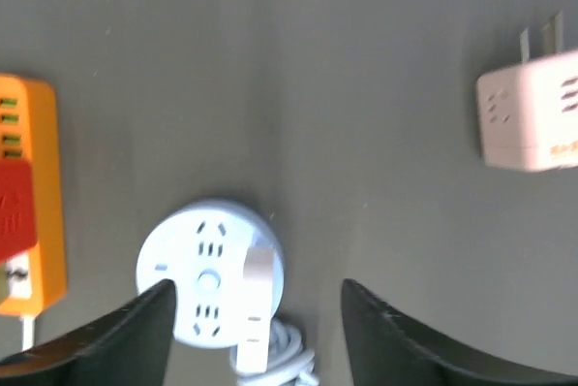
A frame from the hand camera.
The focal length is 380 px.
Prompt: Which side of the orange power strip, right or left from the camera's view, can a gripper come in from sideways with no risk of bumping the white adapter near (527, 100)?
Response: left

Prompt: With a barrier placed midway between the orange power strip and the white adapter, which side of it in the image, left or right, would the arm reach to grab the orange power strip?
Response: left

